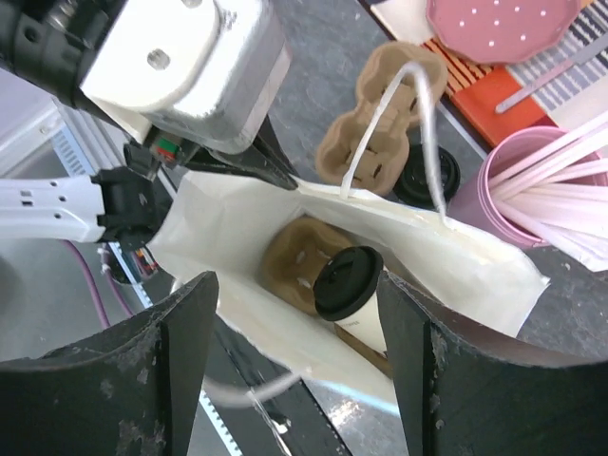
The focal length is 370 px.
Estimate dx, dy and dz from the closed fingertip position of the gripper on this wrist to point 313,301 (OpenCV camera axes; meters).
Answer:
(0.015, 0.068, 0.305)

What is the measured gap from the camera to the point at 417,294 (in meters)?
0.114

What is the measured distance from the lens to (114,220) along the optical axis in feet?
1.296

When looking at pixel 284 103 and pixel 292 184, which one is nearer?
pixel 292 184

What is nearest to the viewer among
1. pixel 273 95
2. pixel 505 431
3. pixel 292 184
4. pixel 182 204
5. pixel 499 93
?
pixel 505 431

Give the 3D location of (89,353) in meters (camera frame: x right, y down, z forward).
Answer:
(-0.042, 0.025, 0.073)

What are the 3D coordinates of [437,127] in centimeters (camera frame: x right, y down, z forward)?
(18.6, -13.9, 50.8)

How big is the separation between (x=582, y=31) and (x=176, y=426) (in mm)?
652

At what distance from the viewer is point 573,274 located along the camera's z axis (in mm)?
449

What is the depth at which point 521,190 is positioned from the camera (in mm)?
384

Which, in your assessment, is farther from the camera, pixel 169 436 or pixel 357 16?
pixel 357 16

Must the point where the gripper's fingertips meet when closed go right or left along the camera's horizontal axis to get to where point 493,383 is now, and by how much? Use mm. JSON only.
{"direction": "right", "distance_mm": 33}

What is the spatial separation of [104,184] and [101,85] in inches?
13.41

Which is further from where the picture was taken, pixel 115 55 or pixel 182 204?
pixel 182 204

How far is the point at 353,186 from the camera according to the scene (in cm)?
47.5

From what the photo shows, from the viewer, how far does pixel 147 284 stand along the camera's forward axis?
535 millimetres

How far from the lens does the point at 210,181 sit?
1.026 ft

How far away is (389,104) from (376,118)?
6.1cm

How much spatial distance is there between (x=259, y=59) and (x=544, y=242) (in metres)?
0.313

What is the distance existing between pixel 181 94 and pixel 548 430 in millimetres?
103

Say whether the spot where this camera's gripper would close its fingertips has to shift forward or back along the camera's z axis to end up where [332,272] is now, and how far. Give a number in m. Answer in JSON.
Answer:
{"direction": "forward", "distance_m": 0.244}

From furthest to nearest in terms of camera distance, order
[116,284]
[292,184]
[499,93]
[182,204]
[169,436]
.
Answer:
1. [116,284]
2. [499,93]
3. [182,204]
4. [292,184]
5. [169,436]

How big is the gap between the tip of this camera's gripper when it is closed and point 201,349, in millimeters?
45

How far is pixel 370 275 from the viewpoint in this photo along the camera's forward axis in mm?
358

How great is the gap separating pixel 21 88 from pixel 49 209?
35.2cm

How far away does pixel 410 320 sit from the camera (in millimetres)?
105

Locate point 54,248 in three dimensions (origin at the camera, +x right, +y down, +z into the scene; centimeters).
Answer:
(-38.3, 3.0, 57.0)
